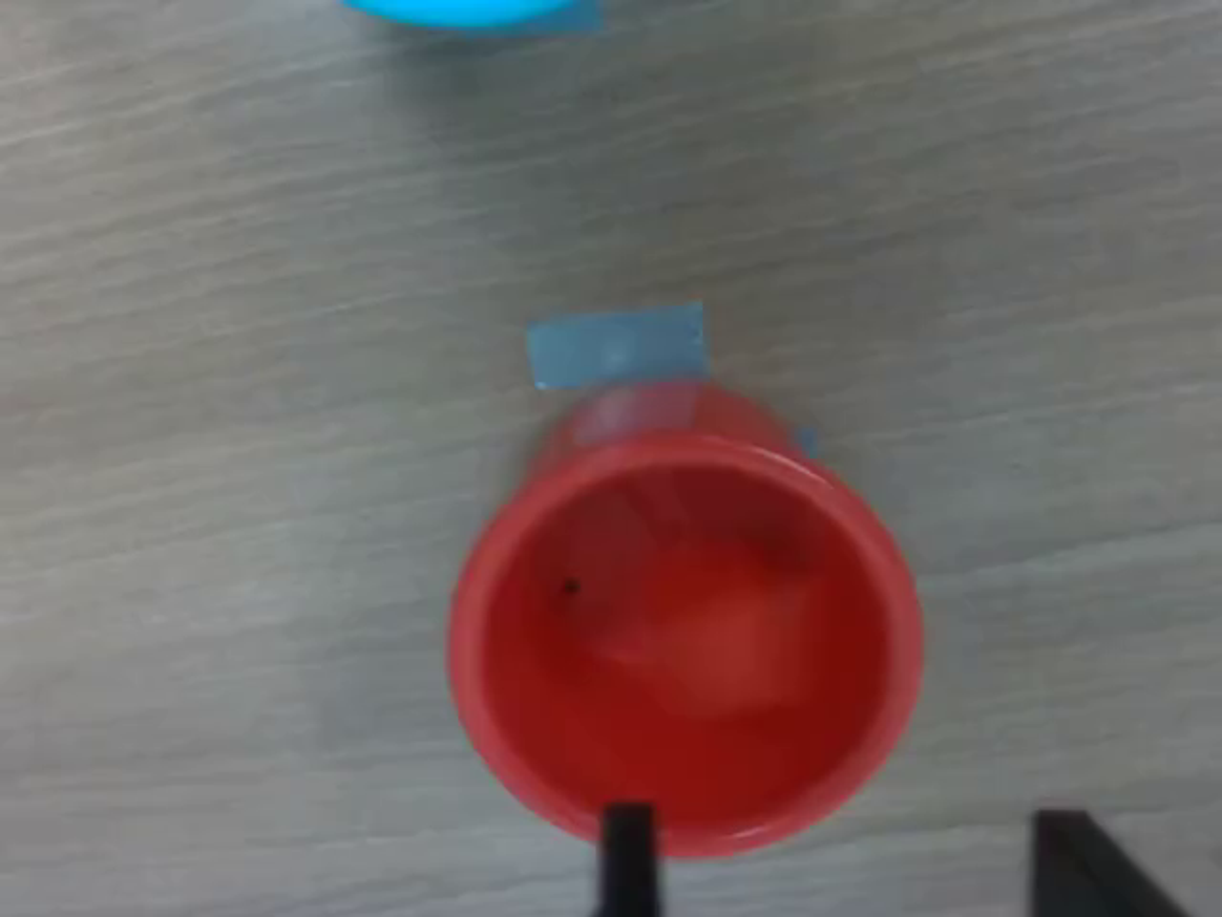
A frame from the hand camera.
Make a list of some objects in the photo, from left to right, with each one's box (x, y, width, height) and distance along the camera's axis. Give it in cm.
red plastic cup: [449, 382, 473, 474], 29.2 cm
blue tape piece: [527, 304, 181, 86], 28.9 cm
blue tape piece: [792, 428, 25, 30], 29.6 cm

